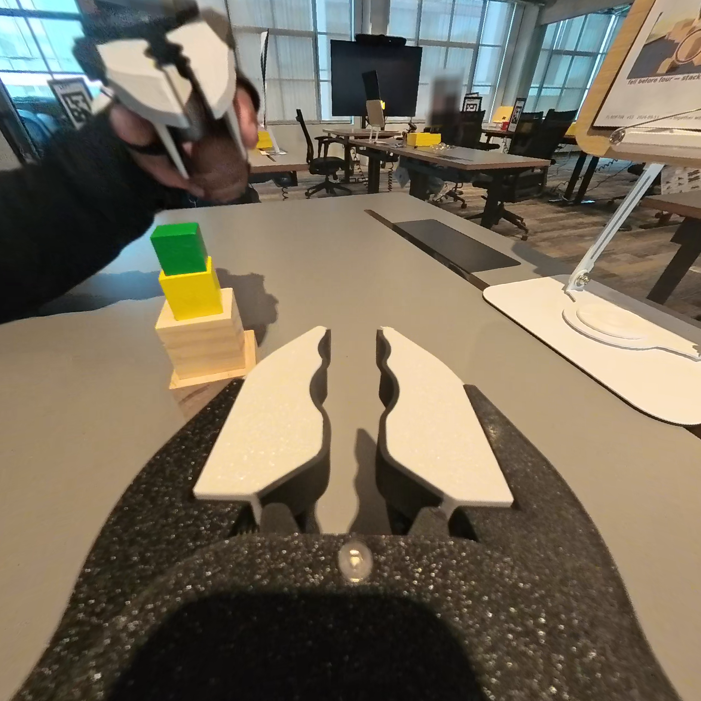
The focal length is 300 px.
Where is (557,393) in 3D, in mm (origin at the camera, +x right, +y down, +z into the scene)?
(169, 35, 243)

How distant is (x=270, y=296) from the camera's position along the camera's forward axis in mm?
374

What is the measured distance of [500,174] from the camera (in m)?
2.29

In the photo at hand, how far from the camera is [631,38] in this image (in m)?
0.29

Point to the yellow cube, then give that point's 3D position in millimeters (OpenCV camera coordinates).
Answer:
(192, 297), at (-84, -28, 162)

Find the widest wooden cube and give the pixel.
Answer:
(248, 353)

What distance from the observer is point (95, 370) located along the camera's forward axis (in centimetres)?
26.9

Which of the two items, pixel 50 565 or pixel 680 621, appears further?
pixel 50 565

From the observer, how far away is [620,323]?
0.30 metres

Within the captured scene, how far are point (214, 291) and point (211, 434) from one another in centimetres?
11.0

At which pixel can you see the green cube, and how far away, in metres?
(180, 248), 0.149 metres

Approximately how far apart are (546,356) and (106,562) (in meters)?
0.32

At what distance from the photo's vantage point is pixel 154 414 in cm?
23.0

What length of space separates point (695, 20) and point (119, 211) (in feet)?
1.74

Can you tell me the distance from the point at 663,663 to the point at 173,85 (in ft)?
1.12

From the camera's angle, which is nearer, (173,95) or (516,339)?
(173,95)

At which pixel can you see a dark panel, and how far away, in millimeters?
[452, 242], 520 millimeters

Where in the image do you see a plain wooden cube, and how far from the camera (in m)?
(202, 340), 0.173 m

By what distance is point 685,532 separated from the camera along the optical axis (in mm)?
161

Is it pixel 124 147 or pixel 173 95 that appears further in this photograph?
pixel 124 147

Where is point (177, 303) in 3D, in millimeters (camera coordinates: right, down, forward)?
(-92, -25, 162)

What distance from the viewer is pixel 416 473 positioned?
0.216ft
